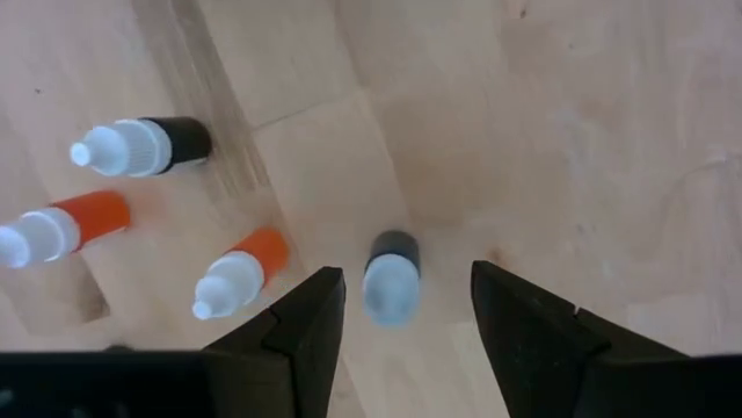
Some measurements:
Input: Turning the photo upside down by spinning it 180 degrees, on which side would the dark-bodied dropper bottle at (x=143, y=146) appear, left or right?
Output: right
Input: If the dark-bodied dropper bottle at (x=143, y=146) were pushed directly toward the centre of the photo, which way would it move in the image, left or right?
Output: right
